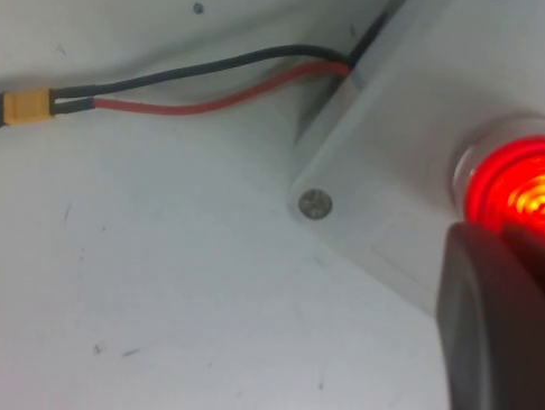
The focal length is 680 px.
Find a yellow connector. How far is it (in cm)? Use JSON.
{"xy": [27, 107], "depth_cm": 22.3}
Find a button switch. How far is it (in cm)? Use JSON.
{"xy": [535, 191], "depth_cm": 12.9}
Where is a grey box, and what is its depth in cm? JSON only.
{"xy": [407, 96], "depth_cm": 14.0}
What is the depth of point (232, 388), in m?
0.25
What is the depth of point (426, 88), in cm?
13.9
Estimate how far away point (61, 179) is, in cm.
23.5
